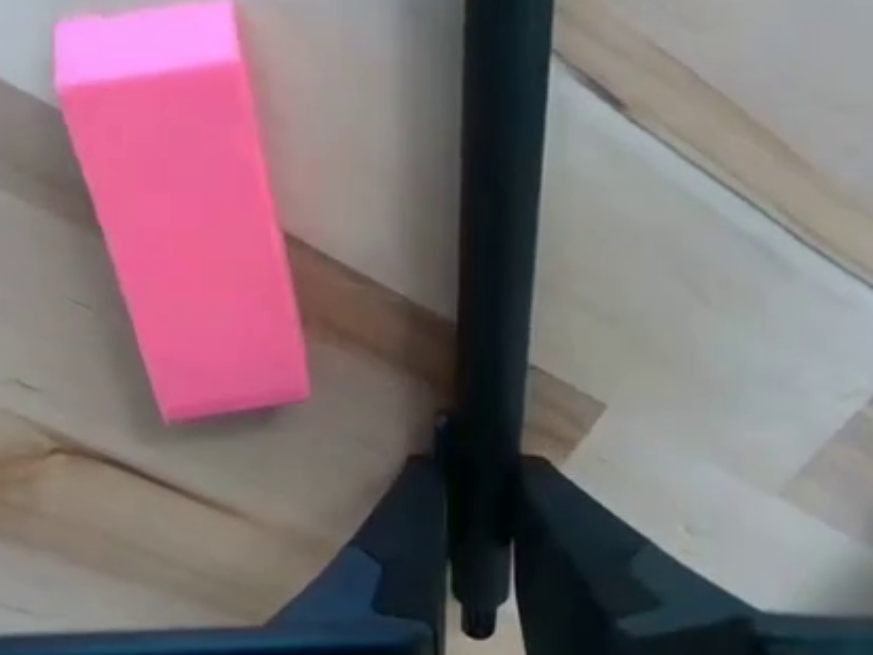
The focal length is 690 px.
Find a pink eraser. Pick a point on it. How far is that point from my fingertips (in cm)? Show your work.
Where the fingertips would meet: pixel (485, 487), depth ~ 10.9 cm
Pink eraser: pixel (149, 70), depth ~ 7.0 cm
Forward = object depth - fingertip depth = 7.0 - 10.9 = -3.9 cm
Right of the fingertips ~ -3.9 cm
Down from the fingertips ~ -5.0 cm
Total distance = sqrt(forward**2 + right**2 + down**2) = sqrt((-3.9)**2 + (-3.9)**2 + (-5.0)**2) = 7.4 cm
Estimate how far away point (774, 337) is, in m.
0.101
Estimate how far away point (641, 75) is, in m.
0.080
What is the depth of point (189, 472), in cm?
10.4
